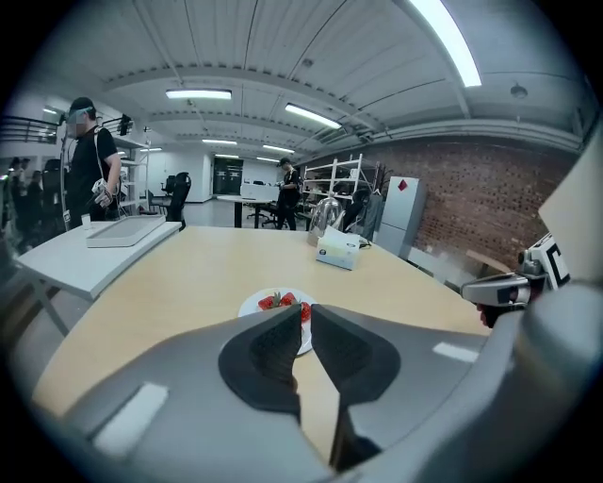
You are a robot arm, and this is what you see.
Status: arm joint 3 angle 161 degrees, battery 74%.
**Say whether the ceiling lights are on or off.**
The ceiling lights are on.

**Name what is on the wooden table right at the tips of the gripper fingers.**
It is a white plate with red strawberries on it.

**Between pixel [317, 169] and pixel [318, 117], which is nearer the lens?**
Pixel [318, 117]

**Is the plate at [248, 305] less than 20 centimetres away from where the picture was taken? (Y/N)**
N

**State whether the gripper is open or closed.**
The gripper is closed, or very nearly so, with its fingertips together.

**Which is at a greater distance from the camera, pixel [210, 167] or pixel [176, 295]?**
Pixel [210, 167]

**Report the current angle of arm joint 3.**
161 degrees

